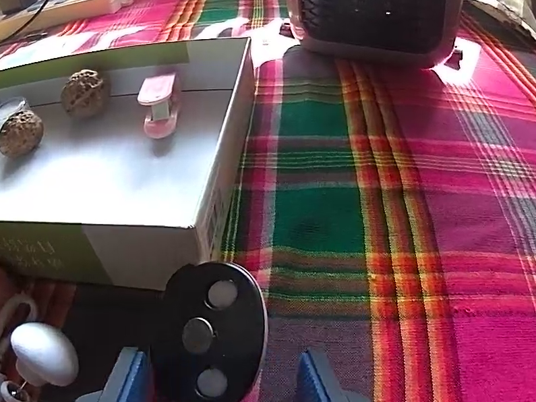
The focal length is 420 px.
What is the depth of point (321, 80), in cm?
23.7
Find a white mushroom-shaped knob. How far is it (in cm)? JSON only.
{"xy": [47, 357], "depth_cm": 11.7}
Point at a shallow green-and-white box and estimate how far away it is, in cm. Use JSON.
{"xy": [104, 205], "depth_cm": 18.5}
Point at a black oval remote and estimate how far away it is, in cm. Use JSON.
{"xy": [208, 345], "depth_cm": 11.3}
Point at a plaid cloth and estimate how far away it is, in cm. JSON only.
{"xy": [489, 272], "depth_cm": 13.8}
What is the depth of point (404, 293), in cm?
13.8
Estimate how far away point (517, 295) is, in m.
0.13
